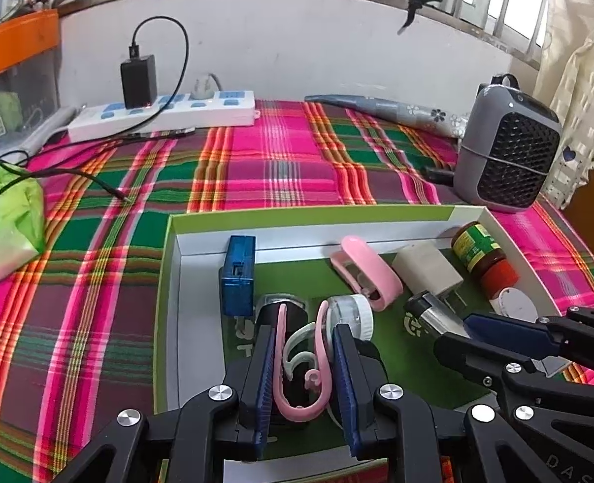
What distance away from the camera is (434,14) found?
1.468 feet

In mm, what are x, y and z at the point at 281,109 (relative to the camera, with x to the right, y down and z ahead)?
(-22, -190, 407)

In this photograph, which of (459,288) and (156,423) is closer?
(156,423)

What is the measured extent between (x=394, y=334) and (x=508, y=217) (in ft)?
0.772

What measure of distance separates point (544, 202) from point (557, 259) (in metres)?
0.146

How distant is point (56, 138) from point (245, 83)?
0.350 m

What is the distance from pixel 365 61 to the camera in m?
0.518

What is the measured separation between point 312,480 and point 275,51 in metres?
0.595

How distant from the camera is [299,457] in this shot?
0.369ft

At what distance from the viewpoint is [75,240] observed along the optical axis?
0.625 ft

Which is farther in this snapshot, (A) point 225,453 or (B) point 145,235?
(B) point 145,235

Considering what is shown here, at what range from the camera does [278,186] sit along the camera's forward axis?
0.854 ft

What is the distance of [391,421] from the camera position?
0.222 feet

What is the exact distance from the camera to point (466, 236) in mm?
199

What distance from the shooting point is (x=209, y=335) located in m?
0.153

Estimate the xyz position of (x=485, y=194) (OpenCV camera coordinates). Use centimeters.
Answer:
(18.8, -4.9, 26.0)

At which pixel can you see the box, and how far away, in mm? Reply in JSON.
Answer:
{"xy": [184, 236], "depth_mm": 179}

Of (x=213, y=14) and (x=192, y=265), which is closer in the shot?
(x=192, y=265)
